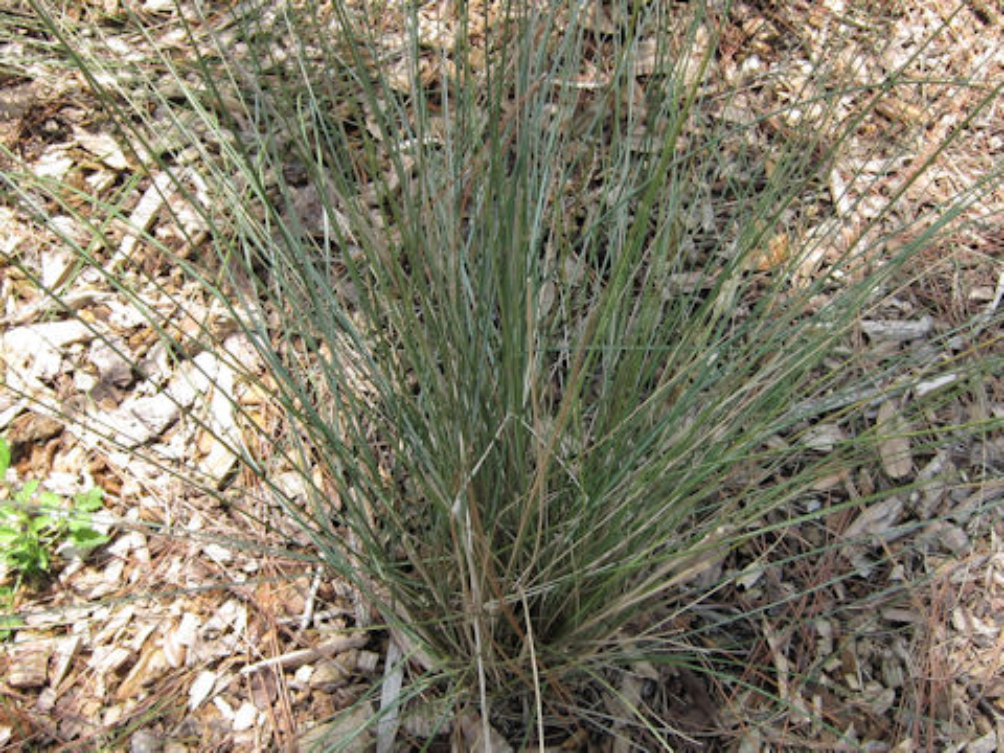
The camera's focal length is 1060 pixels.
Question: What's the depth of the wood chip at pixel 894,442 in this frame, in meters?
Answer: It's about 0.753 m away.

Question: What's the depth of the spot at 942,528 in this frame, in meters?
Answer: It's about 0.718 m away.

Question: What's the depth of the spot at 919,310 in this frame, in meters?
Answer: It's about 0.799 m away.

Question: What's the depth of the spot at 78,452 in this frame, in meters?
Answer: It's about 0.746 m away.

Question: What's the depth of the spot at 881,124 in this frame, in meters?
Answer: It's about 0.878 m away.

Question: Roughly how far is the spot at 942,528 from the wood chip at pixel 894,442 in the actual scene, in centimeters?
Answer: roughly 6.9 cm

